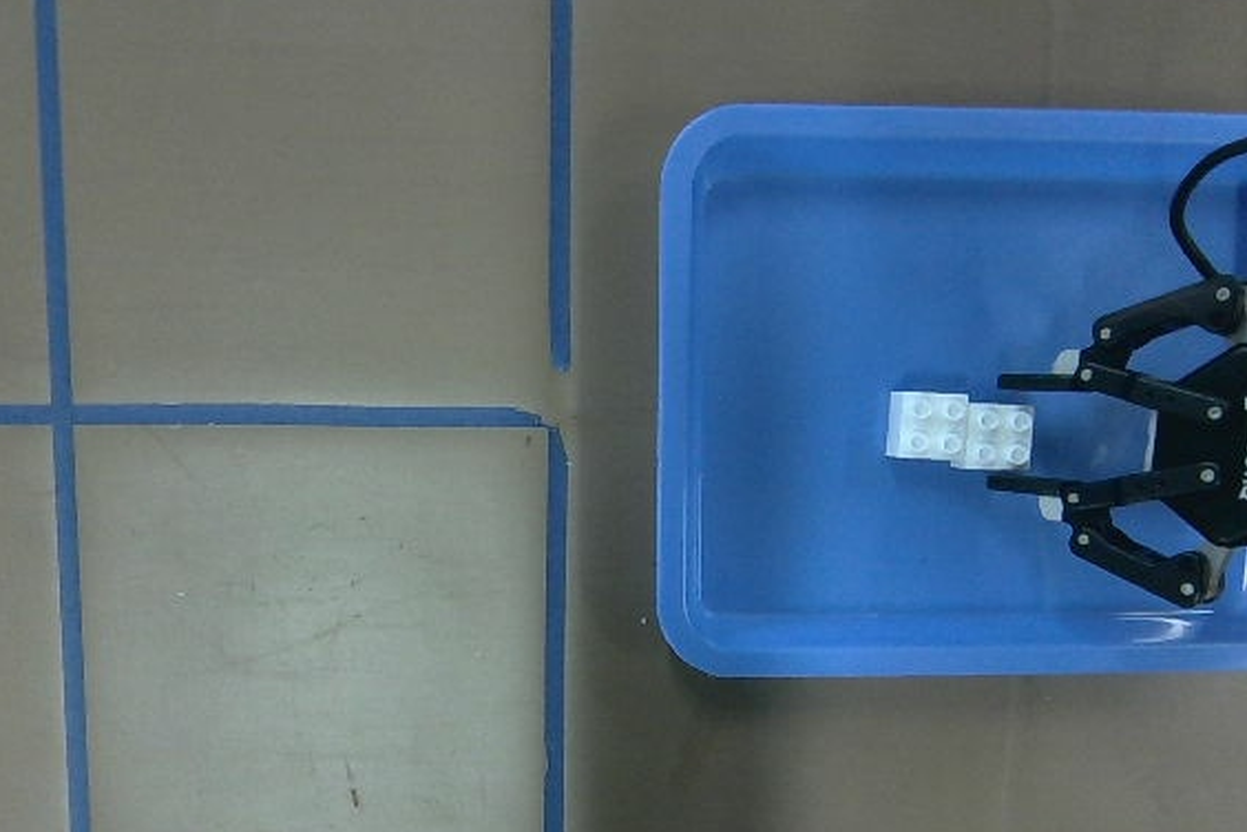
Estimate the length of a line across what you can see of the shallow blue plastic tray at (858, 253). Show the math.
Actual size ≈ 26.3 cm
Edges: (971, 111), (971, 671)
Size in pixels = 671 - 111 = 560 px
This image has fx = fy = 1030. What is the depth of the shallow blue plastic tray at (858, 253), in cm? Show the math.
Depth = focal length * actual size / size in pixels = 1030 * 26.3 / 560 = 48.4 cm
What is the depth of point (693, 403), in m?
0.507
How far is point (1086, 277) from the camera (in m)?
0.509
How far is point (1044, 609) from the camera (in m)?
0.529
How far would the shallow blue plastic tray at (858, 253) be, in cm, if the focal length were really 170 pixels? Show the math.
Depth = focal length * actual size / size in pixels = 170 * 26.3 / 560 = 8.0 cm
